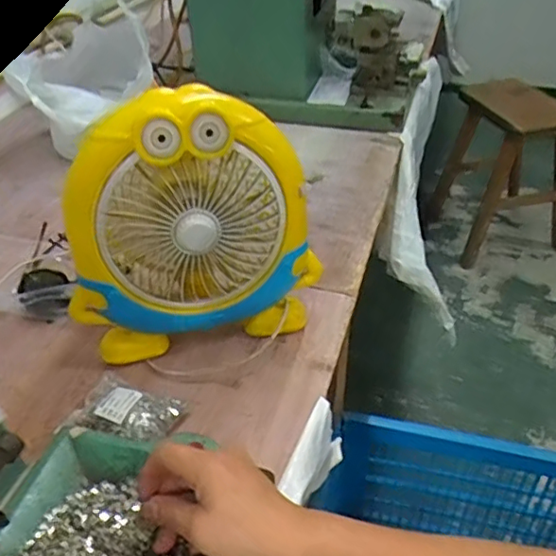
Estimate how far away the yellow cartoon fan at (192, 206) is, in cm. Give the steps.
Edges: (157, 86), (157, 356)
Physical span: about 28.1 cm
Span in the image = 356 - 86 = 270 px
Focal length: about 590 px
Depth = focal length * physical span / span in the image = 590 * 28.1 / 270 = 61.4 cm
